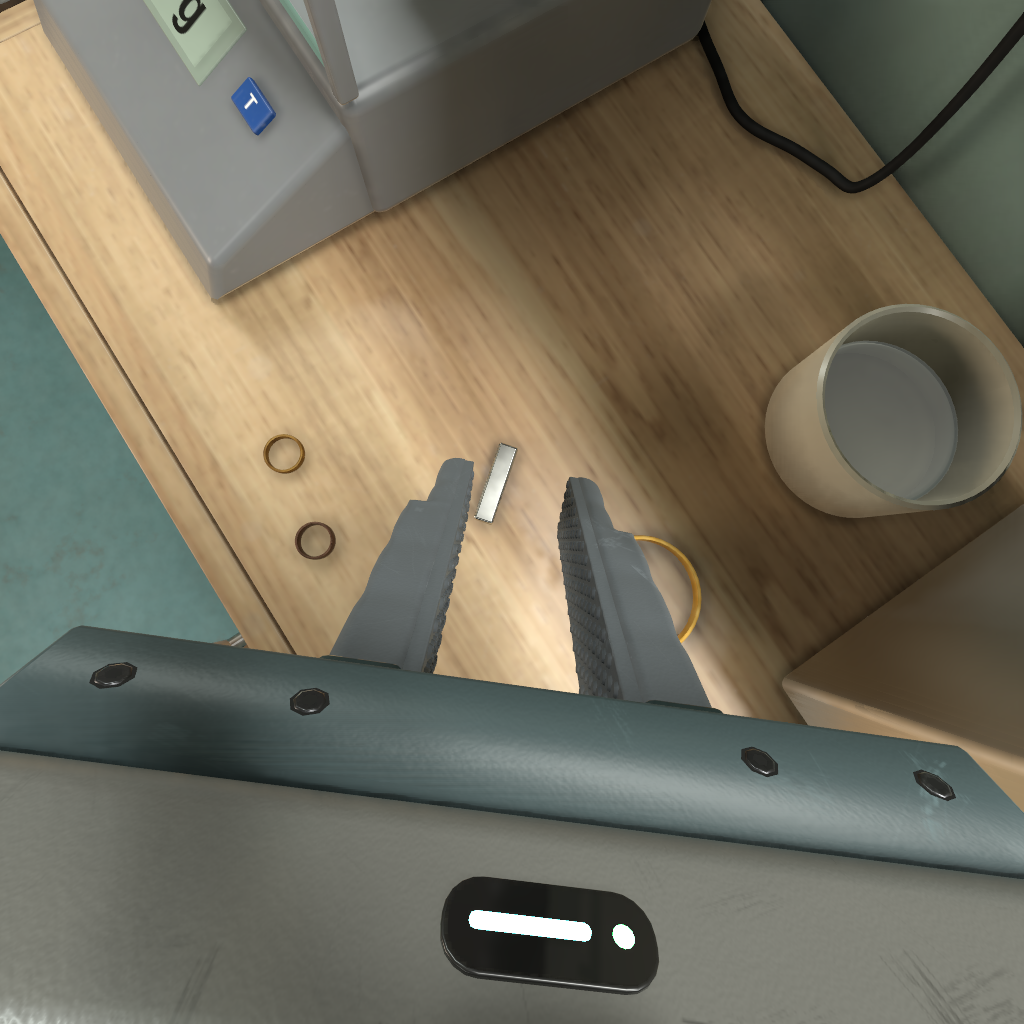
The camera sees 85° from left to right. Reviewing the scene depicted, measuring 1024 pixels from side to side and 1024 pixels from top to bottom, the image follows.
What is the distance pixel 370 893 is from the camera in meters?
0.049

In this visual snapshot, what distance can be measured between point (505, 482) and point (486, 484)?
0.41 inches

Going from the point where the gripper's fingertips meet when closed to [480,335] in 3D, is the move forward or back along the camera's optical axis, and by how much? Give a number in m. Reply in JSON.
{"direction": "forward", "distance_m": 0.108}

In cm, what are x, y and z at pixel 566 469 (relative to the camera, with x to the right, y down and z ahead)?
(3.1, -2.4, 31.0)

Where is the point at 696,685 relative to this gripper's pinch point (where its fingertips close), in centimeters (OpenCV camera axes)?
(3.2, 3.7, -10.6)

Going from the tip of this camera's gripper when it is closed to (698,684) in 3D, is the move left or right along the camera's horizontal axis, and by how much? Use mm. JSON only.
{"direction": "right", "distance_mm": 33}

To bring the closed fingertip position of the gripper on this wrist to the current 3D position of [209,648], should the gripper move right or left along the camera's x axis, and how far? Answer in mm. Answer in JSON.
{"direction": "left", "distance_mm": 43}

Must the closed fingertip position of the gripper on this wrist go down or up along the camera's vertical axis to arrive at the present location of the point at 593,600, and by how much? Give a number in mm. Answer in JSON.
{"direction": "down", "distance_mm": 26}

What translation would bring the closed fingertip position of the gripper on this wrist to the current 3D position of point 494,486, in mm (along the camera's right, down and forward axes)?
(-11, -9, 92)

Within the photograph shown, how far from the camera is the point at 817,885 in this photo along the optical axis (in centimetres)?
5.7

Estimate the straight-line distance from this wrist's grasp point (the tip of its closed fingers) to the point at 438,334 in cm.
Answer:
15.1

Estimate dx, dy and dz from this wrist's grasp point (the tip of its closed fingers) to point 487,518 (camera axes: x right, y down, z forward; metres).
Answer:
(-0.015, 0.009, 0.090)

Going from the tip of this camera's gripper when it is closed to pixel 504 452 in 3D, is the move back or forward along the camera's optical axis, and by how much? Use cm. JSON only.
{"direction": "forward", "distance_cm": 9.5}

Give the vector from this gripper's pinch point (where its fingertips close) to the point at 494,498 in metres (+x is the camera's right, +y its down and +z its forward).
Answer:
(-0.011, -0.002, 0.091)

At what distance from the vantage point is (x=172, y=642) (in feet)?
0.246

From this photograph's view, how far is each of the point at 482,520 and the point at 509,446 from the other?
1.71 inches

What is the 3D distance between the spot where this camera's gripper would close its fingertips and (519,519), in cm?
9.7

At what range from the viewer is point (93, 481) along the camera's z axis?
3.547 feet

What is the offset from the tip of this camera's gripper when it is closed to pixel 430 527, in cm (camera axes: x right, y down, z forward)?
(-2.3, 0.9, -6.5)
